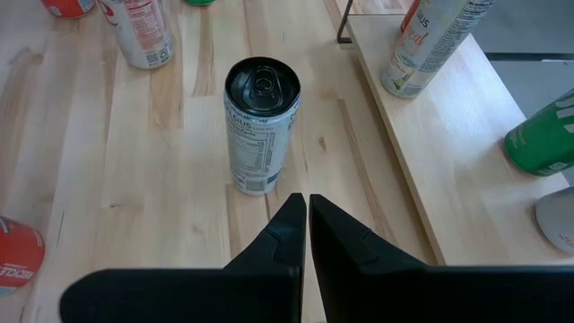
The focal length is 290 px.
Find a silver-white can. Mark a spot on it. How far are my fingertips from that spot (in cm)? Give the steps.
Where the fingertips would meet: pixel (314, 209), depth ≈ 10.9 cm
Silver-white can: pixel (136, 17), depth ≈ 32.6 cm
Forward = object depth - fingertip depth = 32.6 - 10.9 = 21.7 cm
Right of the fingertips ≈ -17.9 cm
Down from the fingertips ≈ -17.8 cm
Distance = √(forward² + right² + down²) = √(21.7² + (-17.9)² + (-17.8)²) = 33.3 cm
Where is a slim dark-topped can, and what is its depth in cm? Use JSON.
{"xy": [262, 97], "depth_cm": 20.7}
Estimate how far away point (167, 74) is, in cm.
39.8
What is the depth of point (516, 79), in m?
1.732
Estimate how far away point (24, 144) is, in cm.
32.7
